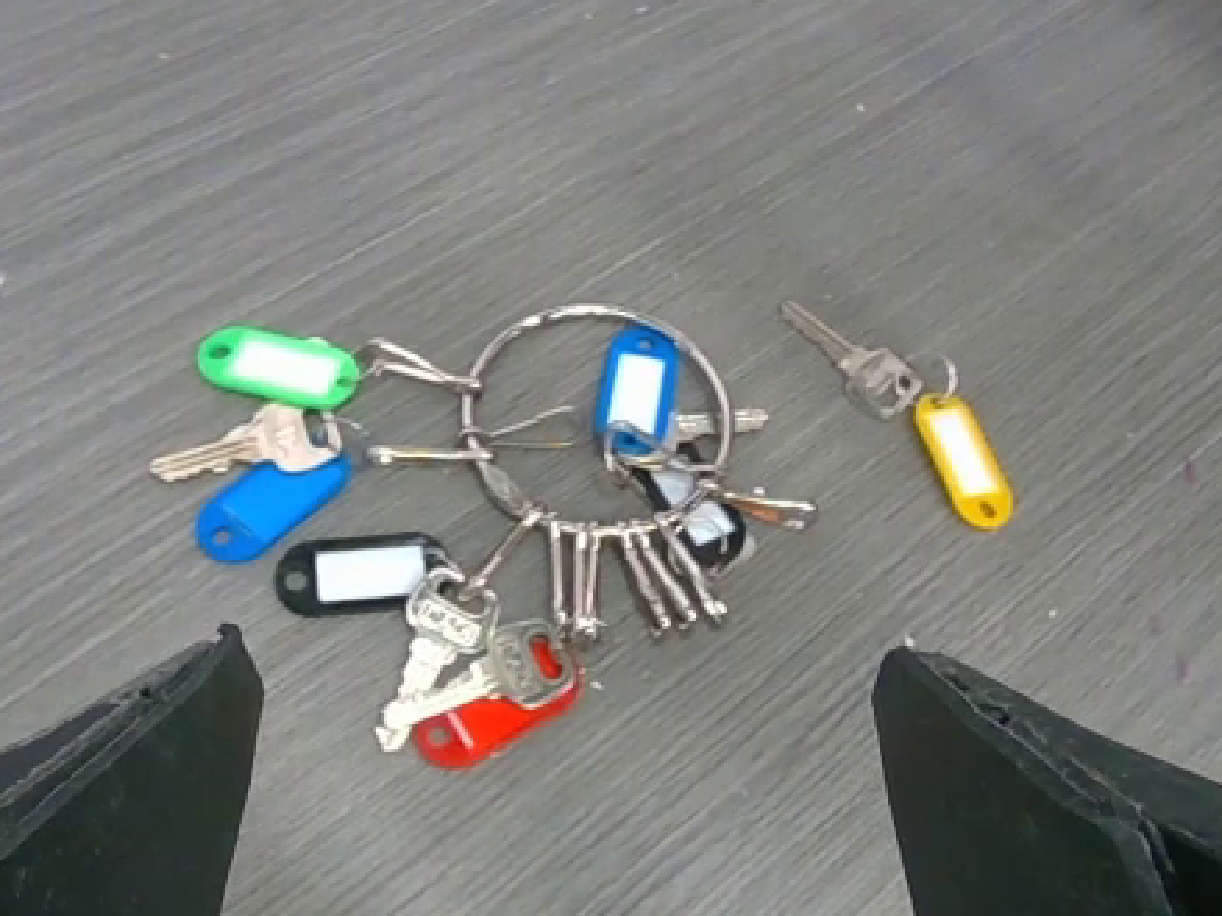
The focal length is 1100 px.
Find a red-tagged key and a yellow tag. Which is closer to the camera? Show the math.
Red-tagged key: at (469, 733), depth ≈ 29.0 cm
Yellow tag: at (950, 432), depth ≈ 34.8 cm
Depths: 29.0 < 34.8
Closer to the camera: red-tagged key
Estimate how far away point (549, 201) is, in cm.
36.9
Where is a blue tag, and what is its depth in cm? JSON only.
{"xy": [265, 502], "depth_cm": 30.8}
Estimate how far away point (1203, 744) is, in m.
0.323
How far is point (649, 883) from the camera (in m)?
0.284
